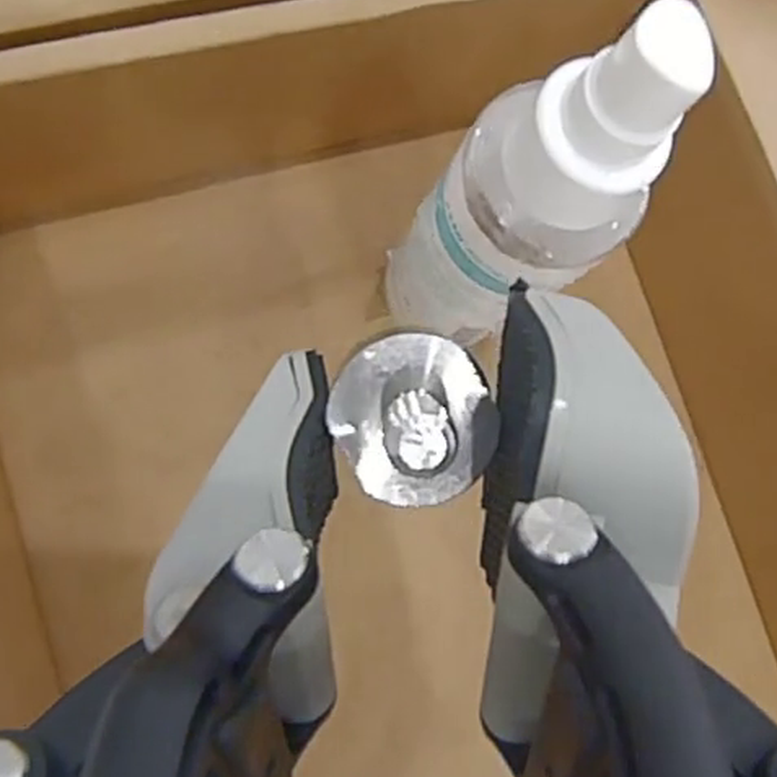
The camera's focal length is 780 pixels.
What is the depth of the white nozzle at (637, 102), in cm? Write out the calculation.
Physical size: about 3.2 cm
Opposite edges: (566, 170), (711, 35)
Size in pixels = sqrt((711 - 566)^2 + (170 - 35)^2) = 198 px
Depth = focal length * physical size / size in pixels = 780 * 3.2 / 198 = 12.6 cm
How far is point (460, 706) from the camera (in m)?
0.23
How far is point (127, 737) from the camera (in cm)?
6.8
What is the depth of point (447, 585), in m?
0.23
